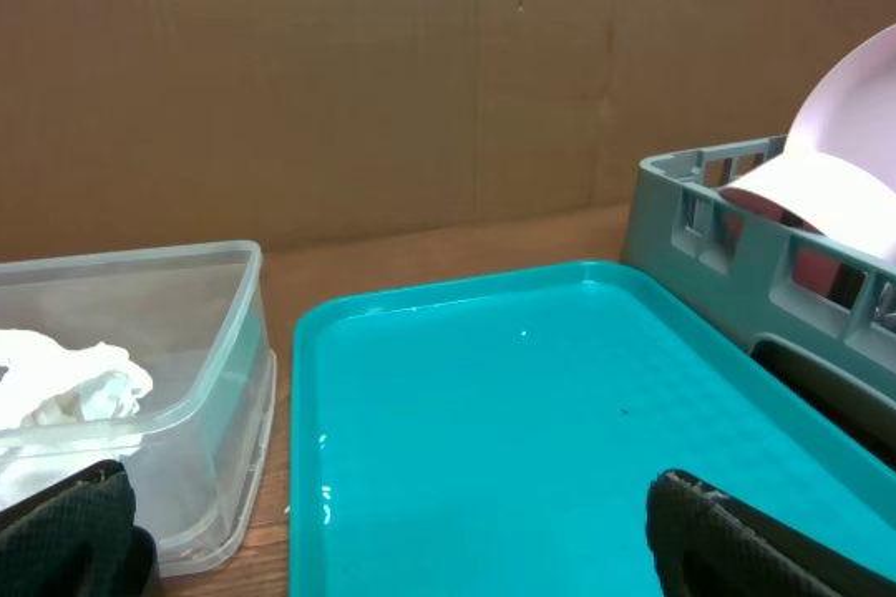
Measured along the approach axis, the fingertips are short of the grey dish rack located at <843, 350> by 19 centimeters.
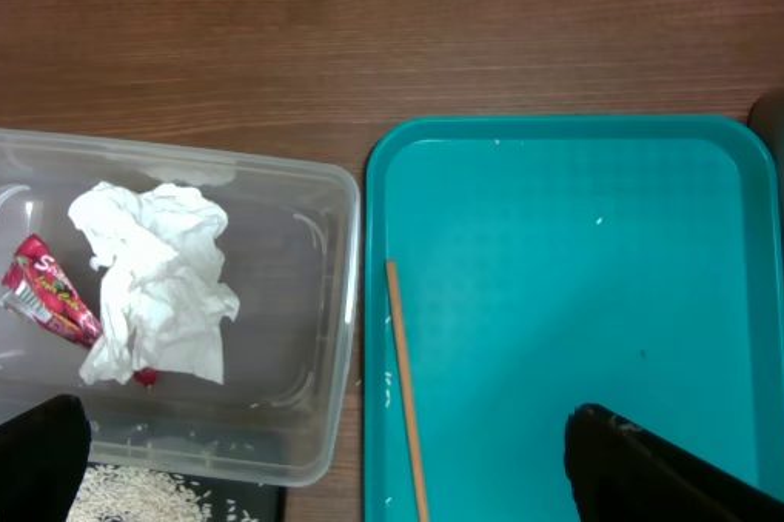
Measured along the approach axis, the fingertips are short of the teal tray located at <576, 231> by 28 centimeters.
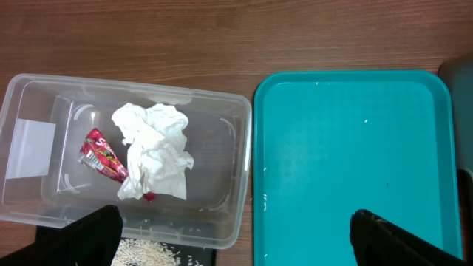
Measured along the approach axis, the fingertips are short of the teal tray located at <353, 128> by 28 centimeters.
